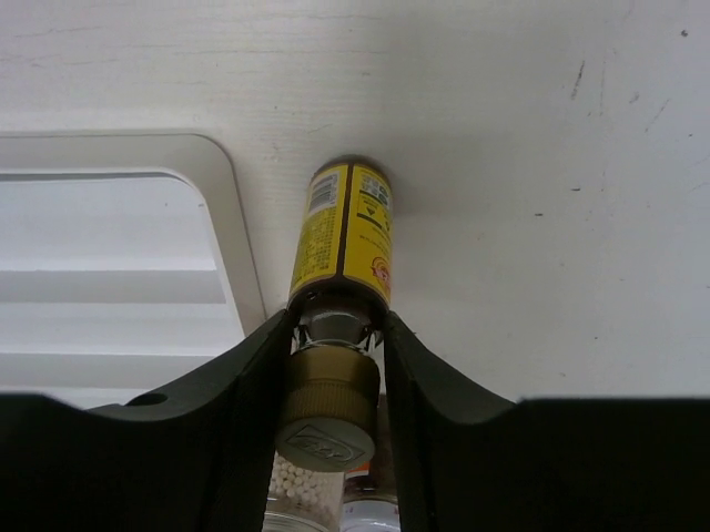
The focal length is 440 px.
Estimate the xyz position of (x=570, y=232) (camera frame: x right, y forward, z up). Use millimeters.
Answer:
(121, 243, 23)

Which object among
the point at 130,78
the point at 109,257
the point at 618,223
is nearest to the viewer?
the point at 130,78

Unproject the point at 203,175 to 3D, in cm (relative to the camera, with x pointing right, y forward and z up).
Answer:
(-7.1, 20.1, 4.5)

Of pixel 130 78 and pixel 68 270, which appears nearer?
pixel 130 78

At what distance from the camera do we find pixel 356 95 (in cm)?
20.6

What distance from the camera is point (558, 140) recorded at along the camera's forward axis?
0.696ft

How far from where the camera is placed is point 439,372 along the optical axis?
92 mm

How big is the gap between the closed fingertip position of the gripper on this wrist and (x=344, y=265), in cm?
2.0

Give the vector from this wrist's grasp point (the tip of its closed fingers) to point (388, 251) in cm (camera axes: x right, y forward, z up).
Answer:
(2.0, 3.4, 2.6)

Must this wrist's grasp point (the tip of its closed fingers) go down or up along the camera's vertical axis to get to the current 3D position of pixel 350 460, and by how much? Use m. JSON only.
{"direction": "down", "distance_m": 0.037}

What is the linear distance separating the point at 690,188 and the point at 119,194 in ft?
1.003

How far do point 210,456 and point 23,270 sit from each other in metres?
0.287

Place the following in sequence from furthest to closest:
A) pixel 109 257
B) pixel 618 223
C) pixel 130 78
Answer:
pixel 109 257 > pixel 618 223 > pixel 130 78

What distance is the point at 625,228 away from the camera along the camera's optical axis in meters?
0.239

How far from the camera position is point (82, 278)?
0.280 metres

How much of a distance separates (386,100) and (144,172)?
0.116m

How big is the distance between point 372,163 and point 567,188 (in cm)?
10.4

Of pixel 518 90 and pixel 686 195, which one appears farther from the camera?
pixel 686 195

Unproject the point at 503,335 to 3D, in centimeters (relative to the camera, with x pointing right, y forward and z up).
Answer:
(10.0, 29.3, -4.2)

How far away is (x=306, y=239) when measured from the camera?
17.5 cm

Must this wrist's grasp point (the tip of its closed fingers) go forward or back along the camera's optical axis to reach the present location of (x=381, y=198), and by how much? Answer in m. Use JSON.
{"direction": "forward", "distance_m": 0.049}

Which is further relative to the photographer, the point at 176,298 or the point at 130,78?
the point at 176,298

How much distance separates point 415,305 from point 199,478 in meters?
0.228

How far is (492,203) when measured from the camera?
0.235 m

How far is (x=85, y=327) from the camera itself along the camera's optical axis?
30.9 cm

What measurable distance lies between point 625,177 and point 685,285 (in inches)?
3.56

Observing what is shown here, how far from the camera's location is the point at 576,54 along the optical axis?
189 millimetres
